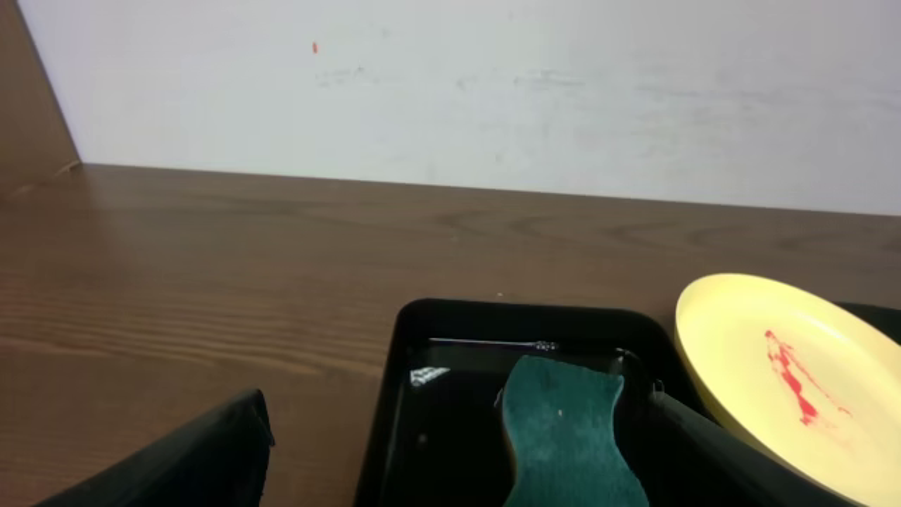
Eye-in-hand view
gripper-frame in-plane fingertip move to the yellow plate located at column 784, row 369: 23.0 centimeters to the right, 13.7 centimeters down
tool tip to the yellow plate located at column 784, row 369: 32.0 centimeters
